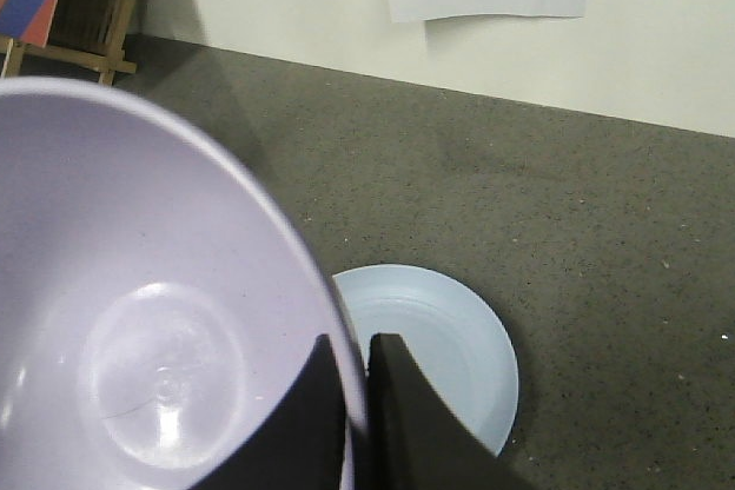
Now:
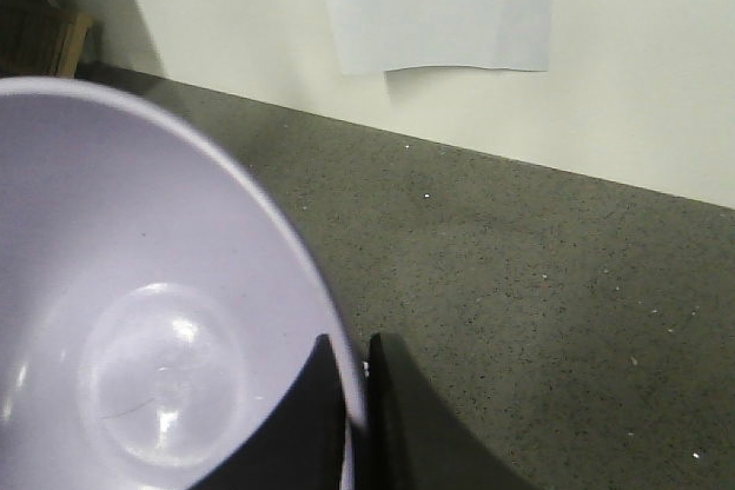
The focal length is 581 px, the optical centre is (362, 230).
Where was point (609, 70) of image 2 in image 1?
[640, 12]
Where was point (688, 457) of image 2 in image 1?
[717, 341]
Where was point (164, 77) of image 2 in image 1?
[205, 44]
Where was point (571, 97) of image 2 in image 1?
[604, 41]
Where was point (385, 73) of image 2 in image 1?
[425, 23]
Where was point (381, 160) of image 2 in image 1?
[420, 111]
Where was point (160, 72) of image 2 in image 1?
[202, 40]
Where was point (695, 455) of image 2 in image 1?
[724, 339]
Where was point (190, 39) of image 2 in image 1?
[235, 5]
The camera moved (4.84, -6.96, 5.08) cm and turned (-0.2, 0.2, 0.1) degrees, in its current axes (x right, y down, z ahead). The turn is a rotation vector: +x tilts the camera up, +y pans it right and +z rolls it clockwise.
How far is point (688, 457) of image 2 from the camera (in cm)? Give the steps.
In image 1: (717, 341)
Lens distortion: small
Corrected for the turn = (717, 341) rotated by (0.2, -0.2, -0.1) degrees = (714, 338)
Disparity in y = 338 - 457 = -119 px
Pixels from centre = 338 - 230 = 108 px
Depth = (focal length * move down - pixels from centre * move ahead) / disparity = (581 * (-6.96) - 108 * 5.08) / (-119) = (-4043.76 - 548.64) / (-119) = -4592.4 / (-119) = 38.6 cm
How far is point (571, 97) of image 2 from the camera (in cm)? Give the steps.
In image 1: (604, 41)
Lens distortion: small
Corrected for the turn = (604, 41) rotated by (0.2, -0.2, -0.1) degrees = (602, 39)
Disparity in y = 39 - 97 = -58 px
Pixels from centre = 39 - 230 = -191 px
Depth = (focal length * move down - pixels from centre * move ahead) / disparity = (581 * (-6.96) - (-191) * 5.08) / (-58) = (-4043.76 - (-970.28)) / (-58) = -3073.48 / (-58) = 53.0 cm
